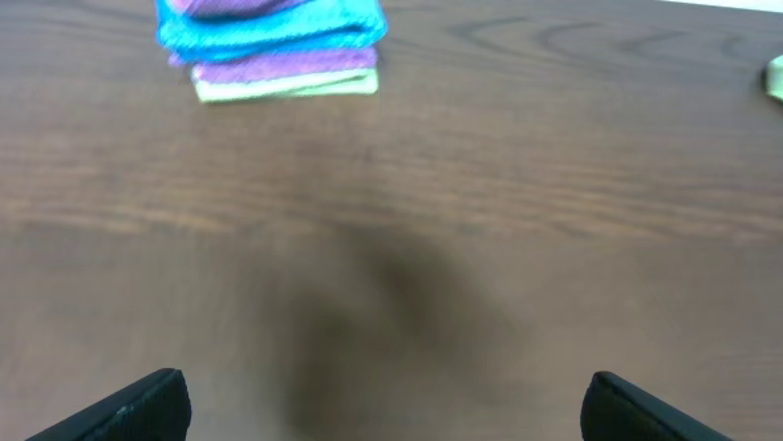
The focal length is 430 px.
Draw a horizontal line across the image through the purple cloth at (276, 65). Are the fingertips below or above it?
below
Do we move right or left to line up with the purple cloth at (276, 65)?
left
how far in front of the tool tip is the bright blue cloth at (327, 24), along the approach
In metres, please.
0.281 metres
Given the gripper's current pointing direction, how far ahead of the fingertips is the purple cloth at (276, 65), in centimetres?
29.9 centimetres
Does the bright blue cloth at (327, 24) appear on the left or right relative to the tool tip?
left
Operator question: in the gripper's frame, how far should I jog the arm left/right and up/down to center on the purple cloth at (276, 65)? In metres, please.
0.084 metres left, then 0.046 metres up
